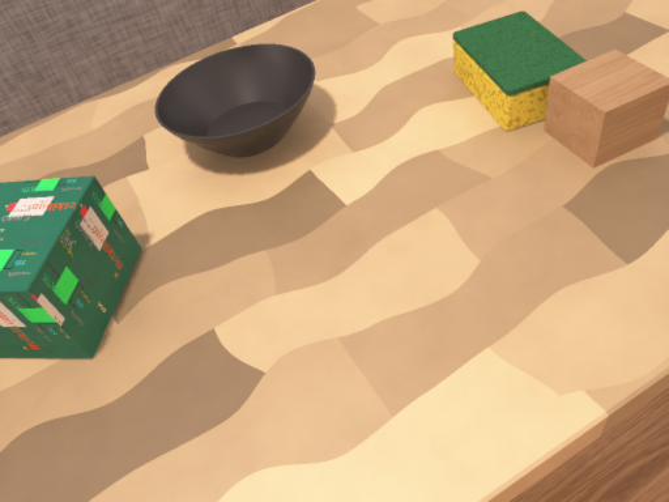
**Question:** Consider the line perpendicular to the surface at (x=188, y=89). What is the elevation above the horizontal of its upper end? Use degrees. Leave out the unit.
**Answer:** 34

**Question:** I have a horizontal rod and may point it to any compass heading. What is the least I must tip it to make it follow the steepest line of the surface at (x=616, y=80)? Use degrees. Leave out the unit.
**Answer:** 0

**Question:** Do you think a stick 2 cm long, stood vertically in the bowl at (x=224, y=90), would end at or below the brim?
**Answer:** yes

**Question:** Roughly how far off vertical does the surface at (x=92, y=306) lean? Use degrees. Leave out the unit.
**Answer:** 0

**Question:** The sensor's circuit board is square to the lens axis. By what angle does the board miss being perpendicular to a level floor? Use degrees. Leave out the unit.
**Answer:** 47

